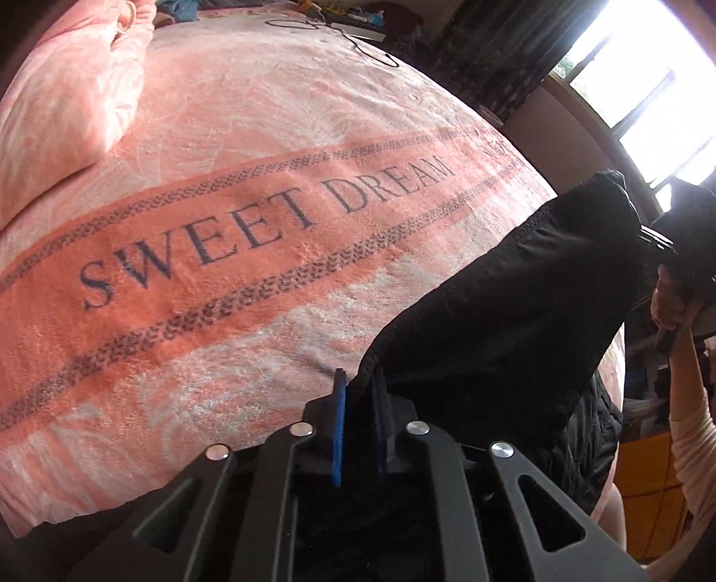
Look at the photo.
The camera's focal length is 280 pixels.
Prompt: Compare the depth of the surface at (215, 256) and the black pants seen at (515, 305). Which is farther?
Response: The surface at (215, 256) is more distant.

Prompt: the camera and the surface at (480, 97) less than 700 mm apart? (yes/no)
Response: no

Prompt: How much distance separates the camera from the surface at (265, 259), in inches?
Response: Approximately 6.6 in.

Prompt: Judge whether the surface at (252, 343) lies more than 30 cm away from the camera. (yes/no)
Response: no

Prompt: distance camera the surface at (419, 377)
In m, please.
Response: Its depth is about 0.132 m.

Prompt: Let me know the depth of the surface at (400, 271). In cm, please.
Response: Close to 20.4 cm.

